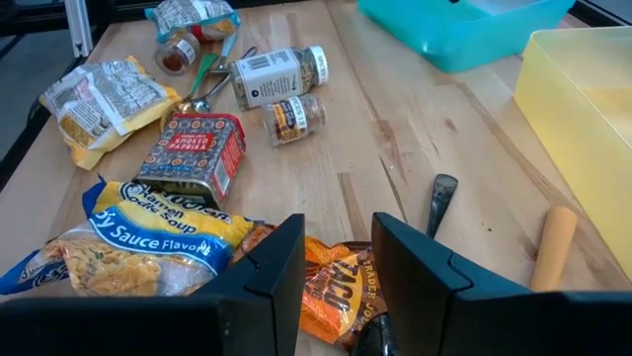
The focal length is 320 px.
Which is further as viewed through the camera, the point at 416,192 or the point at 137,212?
the point at 416,192

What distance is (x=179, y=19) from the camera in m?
0.42

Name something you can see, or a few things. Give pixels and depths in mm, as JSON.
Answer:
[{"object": "orange snack bag", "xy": [331, 282], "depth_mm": 215}]

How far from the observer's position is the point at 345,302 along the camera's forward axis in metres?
0.21

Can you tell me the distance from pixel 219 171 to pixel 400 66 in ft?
0.90

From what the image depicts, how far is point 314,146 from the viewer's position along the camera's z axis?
32.1 cm

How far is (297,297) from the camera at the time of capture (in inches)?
3.26

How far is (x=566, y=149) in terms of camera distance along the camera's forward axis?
0.27m

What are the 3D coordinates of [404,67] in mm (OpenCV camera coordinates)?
(115, -138, 408)

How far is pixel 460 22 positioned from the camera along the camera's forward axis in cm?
34.2

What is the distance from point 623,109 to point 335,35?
354 millimetres

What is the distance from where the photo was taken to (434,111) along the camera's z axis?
348 millimetres

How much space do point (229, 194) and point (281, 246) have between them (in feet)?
0.72

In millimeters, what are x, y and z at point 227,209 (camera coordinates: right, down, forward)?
(-75, 28, 276)

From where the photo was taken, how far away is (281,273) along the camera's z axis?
0.07 m

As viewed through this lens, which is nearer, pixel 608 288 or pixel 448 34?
pixel 608 288

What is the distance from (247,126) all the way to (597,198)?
314mm

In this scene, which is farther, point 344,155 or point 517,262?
point 344,155
